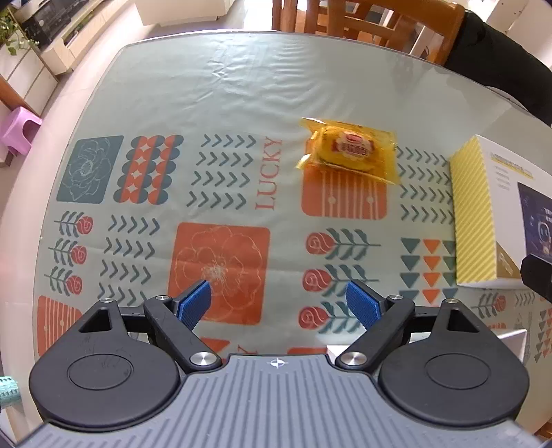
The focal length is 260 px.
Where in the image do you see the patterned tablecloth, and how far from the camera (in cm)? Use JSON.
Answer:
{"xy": [220, 261], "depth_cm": 25.3}

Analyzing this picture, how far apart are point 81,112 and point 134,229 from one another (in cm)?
25.4

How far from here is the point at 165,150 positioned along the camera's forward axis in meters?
0.285

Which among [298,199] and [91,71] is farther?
[91,71]

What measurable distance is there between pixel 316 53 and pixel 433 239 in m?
0.322

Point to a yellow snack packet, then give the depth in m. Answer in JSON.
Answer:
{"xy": [348, 149], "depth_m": 0.253}

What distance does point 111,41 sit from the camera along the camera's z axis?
4.520ft

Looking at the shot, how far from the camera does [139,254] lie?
0.822 ft

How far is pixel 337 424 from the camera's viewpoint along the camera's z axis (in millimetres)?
39

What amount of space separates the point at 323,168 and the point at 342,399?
0.851 feet

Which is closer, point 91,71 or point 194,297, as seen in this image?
point 194,297

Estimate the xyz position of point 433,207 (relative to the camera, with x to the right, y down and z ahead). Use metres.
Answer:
(0.190, -0.018, 0.279)

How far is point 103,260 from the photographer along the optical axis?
246 mm

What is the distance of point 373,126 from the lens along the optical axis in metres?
0.306

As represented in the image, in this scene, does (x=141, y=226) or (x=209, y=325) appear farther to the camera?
(x=141, y=226)

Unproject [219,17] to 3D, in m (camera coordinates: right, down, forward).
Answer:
(-0.442, -1.512, 1.414)

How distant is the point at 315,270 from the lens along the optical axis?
255mm

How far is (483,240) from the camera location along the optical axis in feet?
0.701
